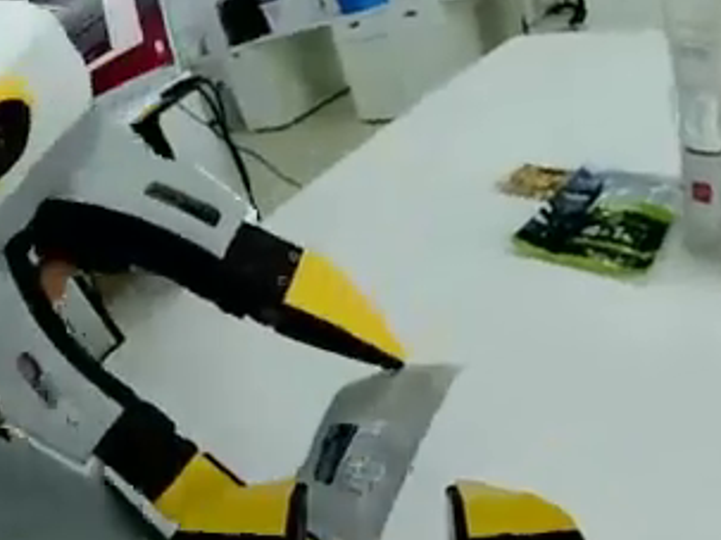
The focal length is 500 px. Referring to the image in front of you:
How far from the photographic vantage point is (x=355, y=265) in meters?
0.444

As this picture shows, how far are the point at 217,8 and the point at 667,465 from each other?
4028mm

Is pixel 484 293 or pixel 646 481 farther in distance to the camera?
pixel 484 293

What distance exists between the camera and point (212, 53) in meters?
3.908

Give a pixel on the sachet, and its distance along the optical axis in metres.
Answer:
[377, 455], 0.132 metres

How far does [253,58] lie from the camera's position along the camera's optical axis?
345.5cm

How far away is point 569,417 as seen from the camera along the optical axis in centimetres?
25.0

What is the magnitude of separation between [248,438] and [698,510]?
0.875ft

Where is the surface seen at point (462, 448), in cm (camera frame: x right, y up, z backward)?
(5.5, -9.7, -25.8)

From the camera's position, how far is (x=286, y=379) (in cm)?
34.8

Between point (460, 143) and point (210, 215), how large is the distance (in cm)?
50.2

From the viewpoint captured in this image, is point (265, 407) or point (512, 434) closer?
point (512, 434)

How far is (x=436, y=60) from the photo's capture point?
2.726 metres

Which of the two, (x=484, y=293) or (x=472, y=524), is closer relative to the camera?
(x=472, y=524)

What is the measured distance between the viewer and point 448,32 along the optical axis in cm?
259.2

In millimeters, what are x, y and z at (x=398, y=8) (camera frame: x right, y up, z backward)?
(209, 1501, -2608)

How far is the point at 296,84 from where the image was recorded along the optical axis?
3.698 m

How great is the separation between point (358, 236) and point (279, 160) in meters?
2.833
